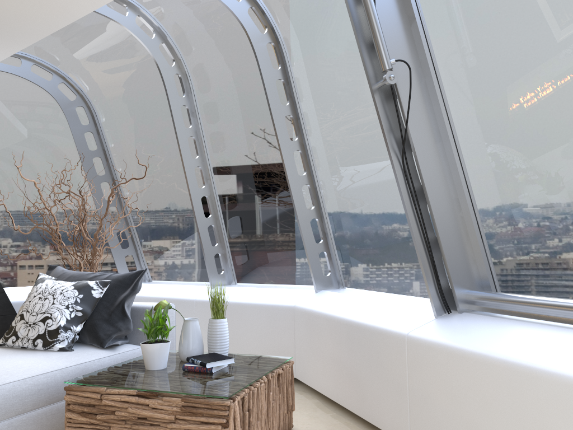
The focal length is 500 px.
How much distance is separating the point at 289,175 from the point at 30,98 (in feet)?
10.6

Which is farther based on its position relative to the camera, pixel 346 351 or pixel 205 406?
pixel 346 351

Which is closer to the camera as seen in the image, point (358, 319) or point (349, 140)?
point (358, 319)

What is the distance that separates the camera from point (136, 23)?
4.54 m

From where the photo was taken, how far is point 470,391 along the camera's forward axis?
7.08ft

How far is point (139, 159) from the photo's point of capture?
5.49 meters

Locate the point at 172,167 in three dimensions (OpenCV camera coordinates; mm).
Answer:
(-1198, -503, 5220)

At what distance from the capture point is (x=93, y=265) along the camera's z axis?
15.6 feet

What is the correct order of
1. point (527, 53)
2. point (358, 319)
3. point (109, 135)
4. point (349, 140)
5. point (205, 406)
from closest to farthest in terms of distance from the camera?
point (527, 53) < point (205, 406) < point (358, 319) < point (349, 140) < point (109, 135)

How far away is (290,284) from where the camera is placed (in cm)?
472

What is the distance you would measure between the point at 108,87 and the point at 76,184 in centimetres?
115

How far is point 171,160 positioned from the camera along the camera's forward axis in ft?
17.1

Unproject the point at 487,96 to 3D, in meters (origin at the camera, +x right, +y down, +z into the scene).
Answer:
(0.96, -0.56, 2.37)

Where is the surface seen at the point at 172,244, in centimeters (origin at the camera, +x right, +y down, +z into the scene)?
(-127, 33, 553)

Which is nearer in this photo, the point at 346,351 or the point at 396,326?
the point at 396,326

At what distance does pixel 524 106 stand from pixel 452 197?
626mm

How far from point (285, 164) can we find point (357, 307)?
1.33 metres

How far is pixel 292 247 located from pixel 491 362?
2.68 meters

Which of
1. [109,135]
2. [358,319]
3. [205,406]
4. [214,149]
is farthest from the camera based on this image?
[109,135]

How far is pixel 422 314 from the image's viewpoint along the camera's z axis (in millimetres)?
2816

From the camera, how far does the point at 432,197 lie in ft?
8.56

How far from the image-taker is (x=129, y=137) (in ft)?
18.0

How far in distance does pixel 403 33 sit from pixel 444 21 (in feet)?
0.74
